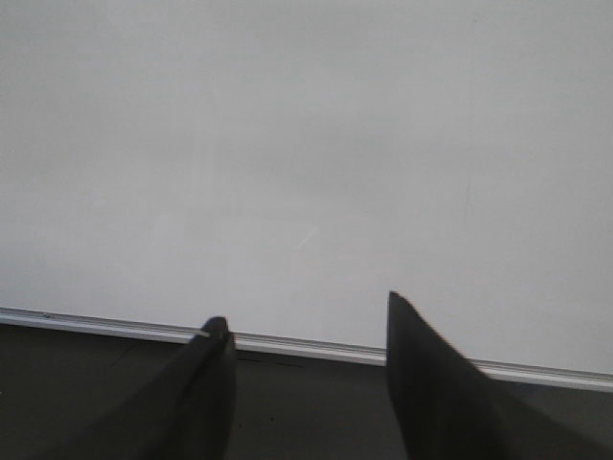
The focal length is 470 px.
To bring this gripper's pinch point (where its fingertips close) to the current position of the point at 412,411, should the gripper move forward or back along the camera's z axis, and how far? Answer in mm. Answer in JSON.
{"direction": "back", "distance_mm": 22}

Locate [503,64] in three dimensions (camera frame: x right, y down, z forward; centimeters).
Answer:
(12.2, -9.5, 29.2)

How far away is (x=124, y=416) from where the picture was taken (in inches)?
2.84

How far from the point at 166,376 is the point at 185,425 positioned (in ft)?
0.042

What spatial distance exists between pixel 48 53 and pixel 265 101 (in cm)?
15.4

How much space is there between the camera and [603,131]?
30.2 cm

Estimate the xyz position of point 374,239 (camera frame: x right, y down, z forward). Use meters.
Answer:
(0.054, 0.015, 0.357)

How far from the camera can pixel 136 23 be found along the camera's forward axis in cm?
31.2

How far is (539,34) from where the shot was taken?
0.928ft

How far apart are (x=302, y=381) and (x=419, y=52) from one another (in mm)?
903

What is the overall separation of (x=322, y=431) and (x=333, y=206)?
798 millimetres

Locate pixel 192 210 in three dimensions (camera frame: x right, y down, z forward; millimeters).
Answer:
(-87, -7, 367)

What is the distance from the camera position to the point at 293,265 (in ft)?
1.242

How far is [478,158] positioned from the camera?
0.319 metres

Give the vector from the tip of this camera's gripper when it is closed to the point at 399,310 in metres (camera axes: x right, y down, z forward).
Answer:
(0.020, -0.010, -0.004)

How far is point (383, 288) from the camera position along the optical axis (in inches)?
14.86

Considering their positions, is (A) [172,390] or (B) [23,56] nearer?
(A) [172,390]

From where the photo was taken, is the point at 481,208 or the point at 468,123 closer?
the point at 468,123

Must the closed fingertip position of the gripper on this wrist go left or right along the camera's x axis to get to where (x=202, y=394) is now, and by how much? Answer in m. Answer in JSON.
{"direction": "left", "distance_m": 0.021}

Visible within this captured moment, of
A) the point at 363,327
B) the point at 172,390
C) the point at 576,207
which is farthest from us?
the point at 363,327

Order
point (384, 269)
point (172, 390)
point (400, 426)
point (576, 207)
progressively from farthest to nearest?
point (384, 269), point (576, 207), point (400, 426), point (172, 390)

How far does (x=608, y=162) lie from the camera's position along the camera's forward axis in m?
0.310

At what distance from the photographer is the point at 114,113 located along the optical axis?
1.114ft

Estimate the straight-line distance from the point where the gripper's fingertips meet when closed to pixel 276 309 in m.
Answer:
0.291

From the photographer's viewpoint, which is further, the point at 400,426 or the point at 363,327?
the point at 363,327

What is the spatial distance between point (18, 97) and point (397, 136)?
272 millimetres

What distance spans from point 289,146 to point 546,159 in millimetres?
171
